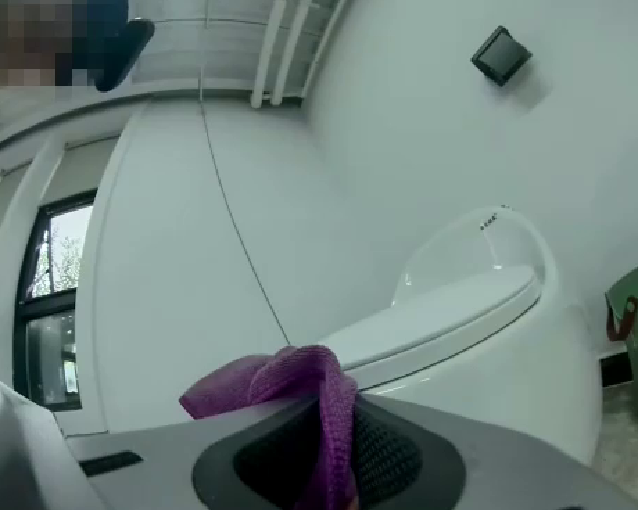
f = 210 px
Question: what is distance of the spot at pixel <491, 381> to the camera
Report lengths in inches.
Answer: Somewhere near 3.8 inches.

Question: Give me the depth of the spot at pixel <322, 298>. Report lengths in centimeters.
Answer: The camera is 104.1 centimeters from the spot at pixel <322, 298>.

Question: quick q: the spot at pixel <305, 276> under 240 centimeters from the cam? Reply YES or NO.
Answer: YES

